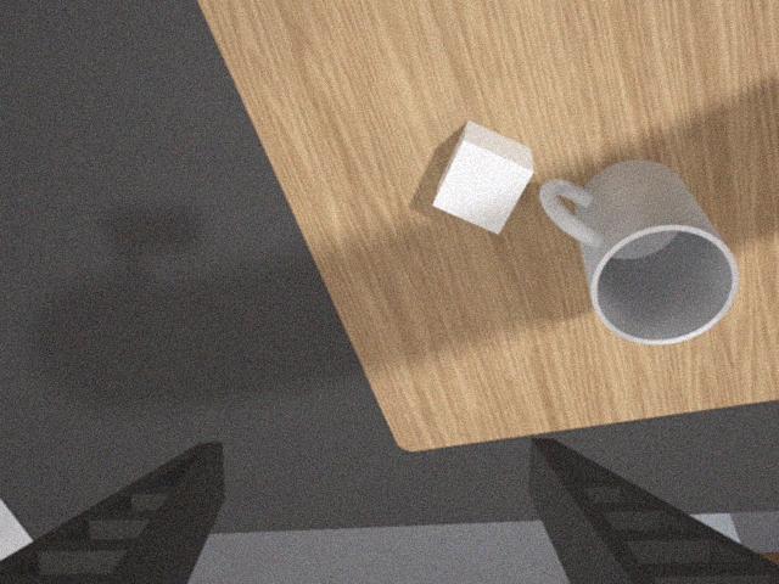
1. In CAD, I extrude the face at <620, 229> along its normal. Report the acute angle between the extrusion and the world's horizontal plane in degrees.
0
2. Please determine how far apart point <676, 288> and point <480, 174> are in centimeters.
14.1
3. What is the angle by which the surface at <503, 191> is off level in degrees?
0
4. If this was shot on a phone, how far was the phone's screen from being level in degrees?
32
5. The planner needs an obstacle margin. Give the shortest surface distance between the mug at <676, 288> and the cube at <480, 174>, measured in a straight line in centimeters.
0.9
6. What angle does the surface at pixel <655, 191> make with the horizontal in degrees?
90
